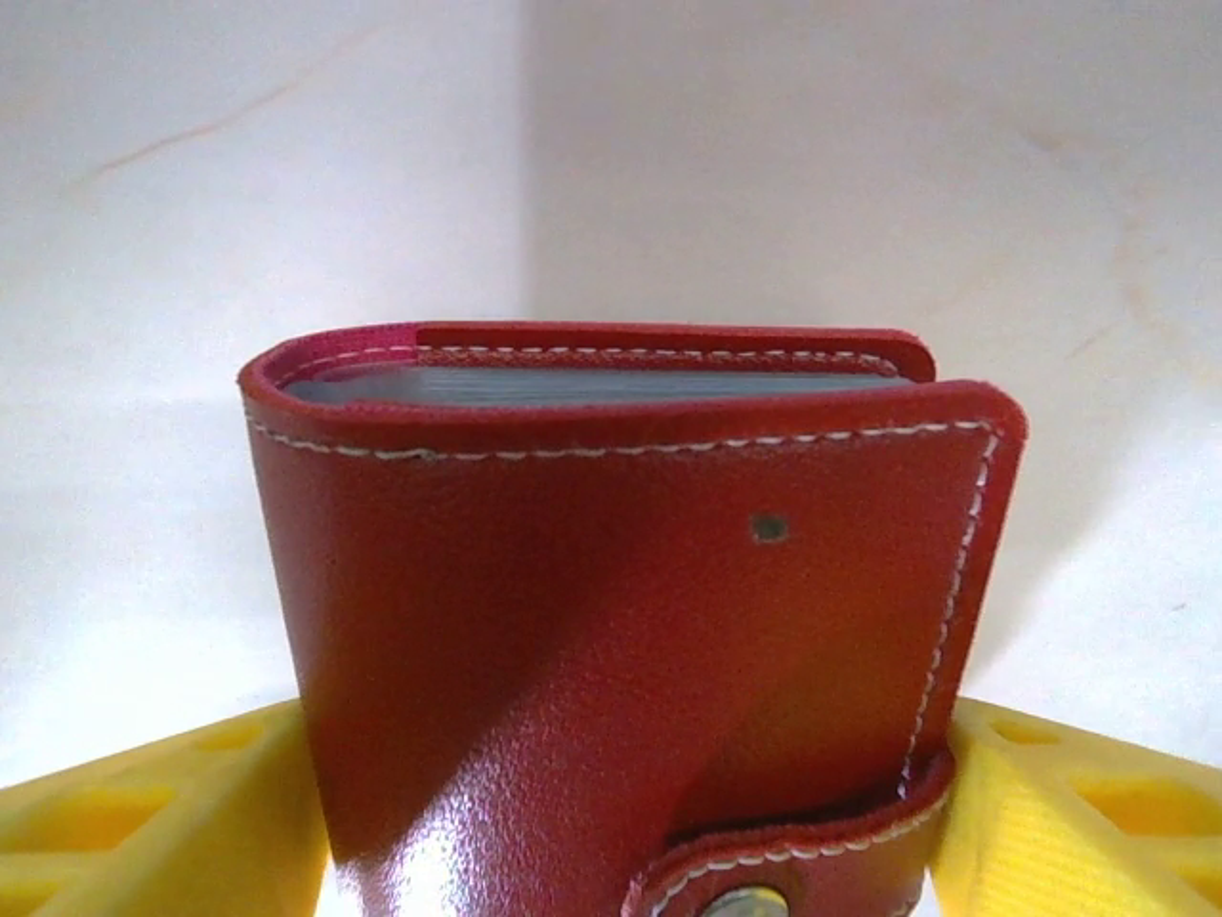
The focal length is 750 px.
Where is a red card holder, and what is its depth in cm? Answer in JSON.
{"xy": [634, 587], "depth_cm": 6.1}
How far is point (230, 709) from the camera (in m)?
0.117
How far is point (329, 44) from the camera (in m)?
0.084
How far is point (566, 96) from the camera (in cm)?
8.8
